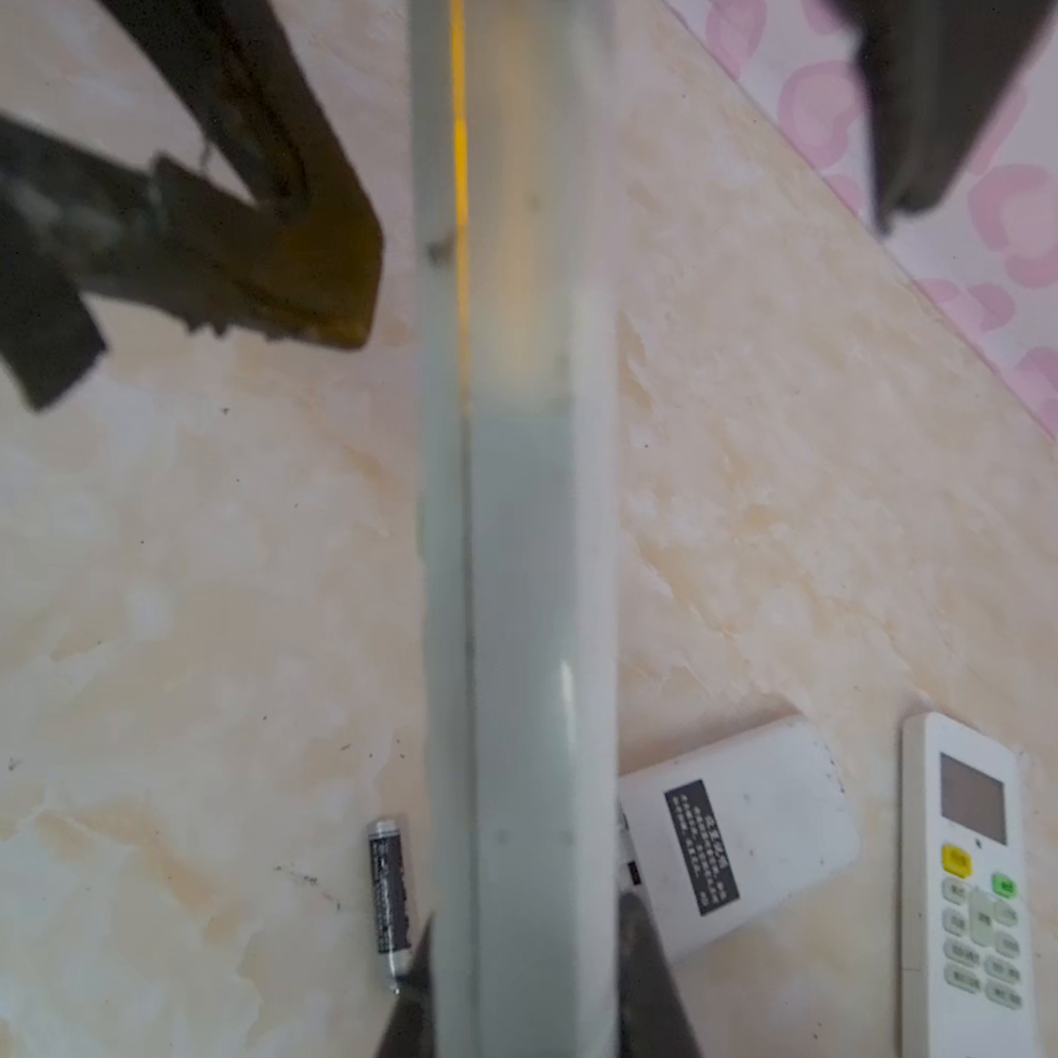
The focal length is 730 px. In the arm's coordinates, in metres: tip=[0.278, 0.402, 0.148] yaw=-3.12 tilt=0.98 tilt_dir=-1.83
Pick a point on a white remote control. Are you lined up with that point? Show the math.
White remote control: pixel (969, 984)
Going straight down, the gripper lands at: (333, 925)
Offset right in the image ≈ 0.231 m
Offset up in the image ≈ -0.020 m
Image right, in the arm's axes = (cos(yaw), sin(yaw)) = (cos(-3.12), sin(-3.12)) = (-1.000, -0.022)
Image up, in the arm's axes = (-sin(yaw), cos(yaw)) = (0.022, -1.000)
Move = offset right × image right + offset up × image up = 0.231 × (-1.000, -0.022) + (-0.020) × (0.022, -1.000) = (-0.231, 0.015) m
Target = tip + move = (0.278, 0.402) + (-0.231, 0.015) = (0.047, 0.417) m
Length of the move = √((-0.231)² + 0.015²) = 0.231 m
Lined up (within 0.02 m)? 0.231 ≥ 0.02, so no
